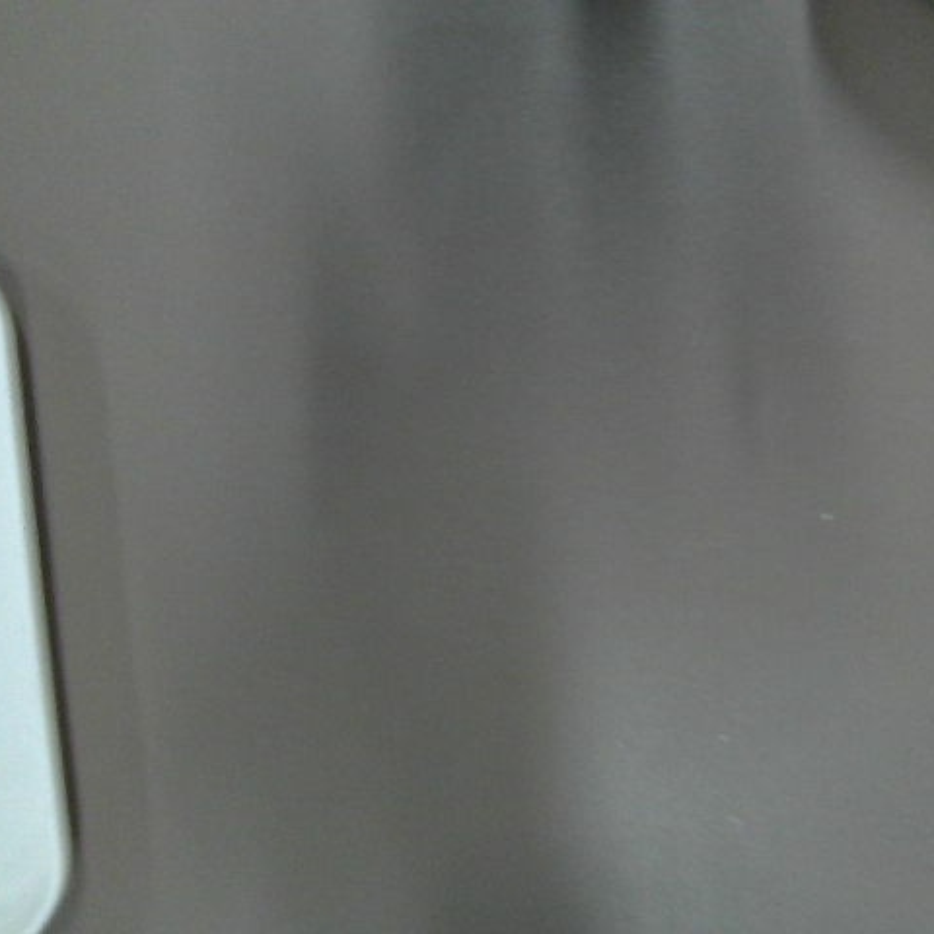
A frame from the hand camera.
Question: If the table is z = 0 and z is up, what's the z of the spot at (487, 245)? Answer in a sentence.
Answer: Its height is 0.0 centimeters.

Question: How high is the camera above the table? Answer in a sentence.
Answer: The camera is at 27.6 centimeters.

